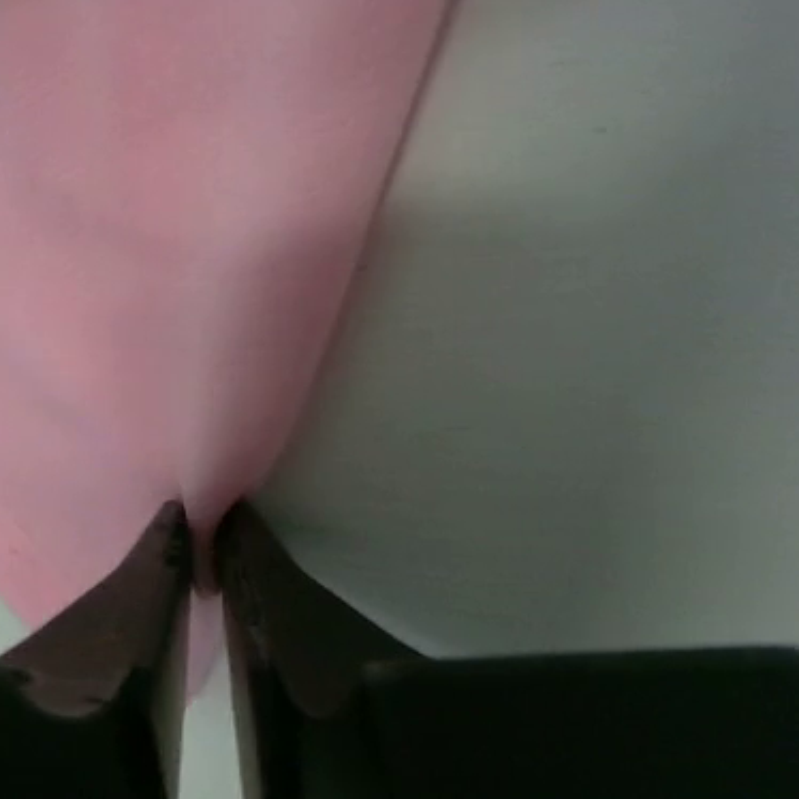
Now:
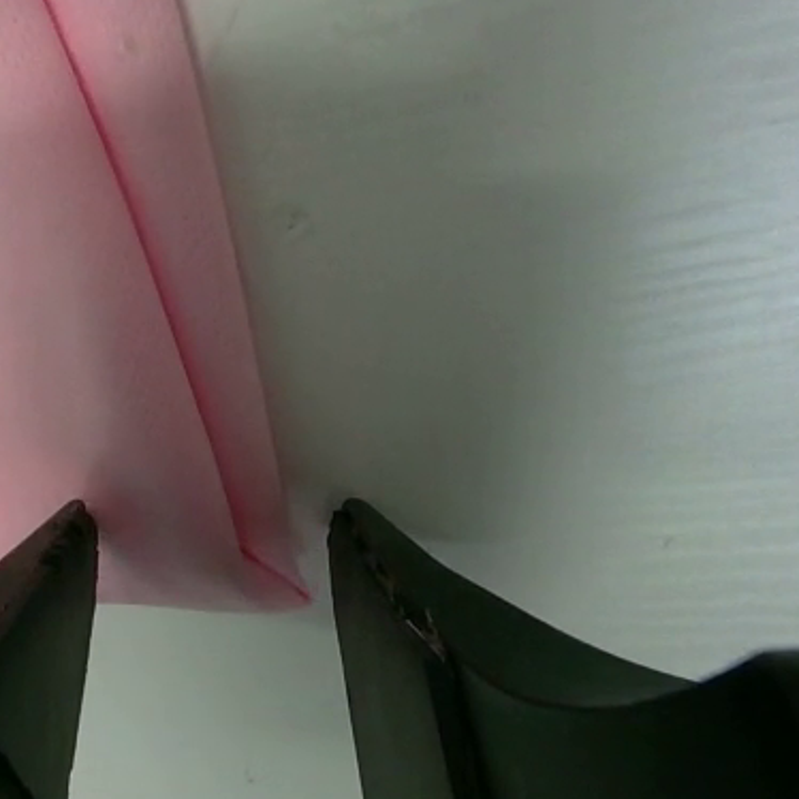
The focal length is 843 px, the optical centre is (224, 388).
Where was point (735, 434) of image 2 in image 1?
out of view
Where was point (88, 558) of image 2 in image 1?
on the gripper
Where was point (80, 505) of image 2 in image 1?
on the gripper
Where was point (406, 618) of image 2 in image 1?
on the gripper
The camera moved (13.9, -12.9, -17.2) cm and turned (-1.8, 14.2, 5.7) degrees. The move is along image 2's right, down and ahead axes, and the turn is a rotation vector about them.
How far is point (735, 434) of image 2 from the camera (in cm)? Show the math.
In image 1: out of view, so can't triangulate
Depth by eye ≈ 11.5 cm
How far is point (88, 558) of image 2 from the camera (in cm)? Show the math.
In image 1: it moves with the camera, so can't triangulate
Depth by eye ≈ 13.0 cm
